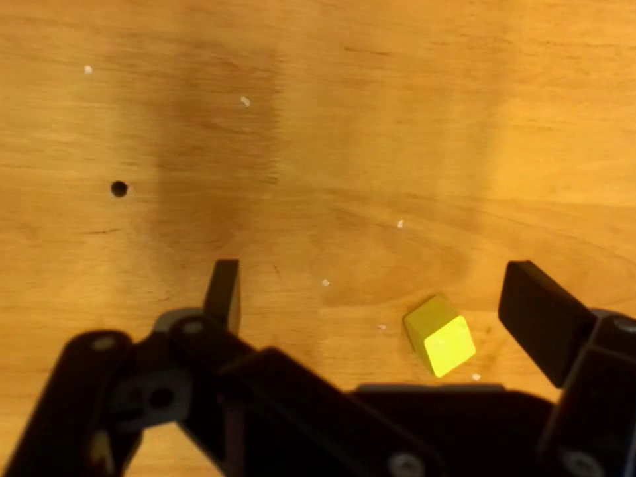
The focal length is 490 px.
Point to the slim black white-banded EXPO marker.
no slim black white-banded EXPO marker in view

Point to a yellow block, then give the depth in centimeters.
column 441, row 338, 30.8 centimetres

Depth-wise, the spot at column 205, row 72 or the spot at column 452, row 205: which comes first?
spot at column 205, row 72

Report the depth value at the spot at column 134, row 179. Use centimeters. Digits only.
27.0

